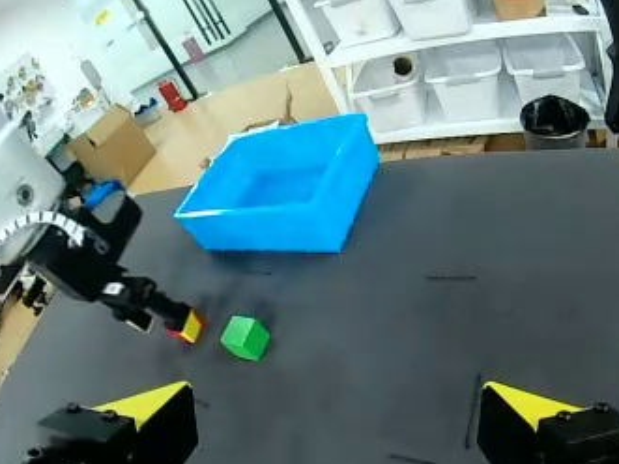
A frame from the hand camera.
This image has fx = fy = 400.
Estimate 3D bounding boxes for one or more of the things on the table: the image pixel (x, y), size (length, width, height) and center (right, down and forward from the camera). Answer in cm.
1. green cube: [247, 339], [3.3, 3.2, 2.8], [-6.1, 10.3, 36.6] cm

